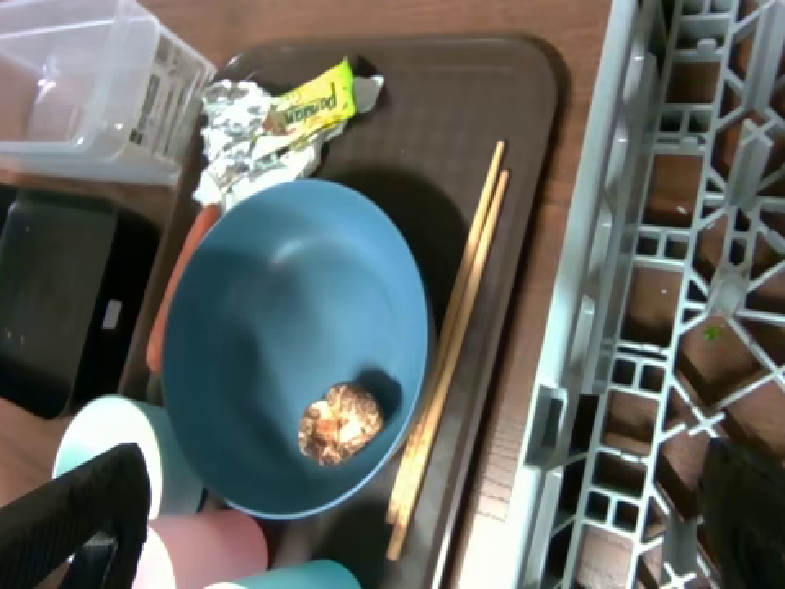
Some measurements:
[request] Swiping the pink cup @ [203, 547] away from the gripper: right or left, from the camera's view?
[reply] Left.
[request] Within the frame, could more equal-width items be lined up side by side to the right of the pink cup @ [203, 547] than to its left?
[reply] Yes.
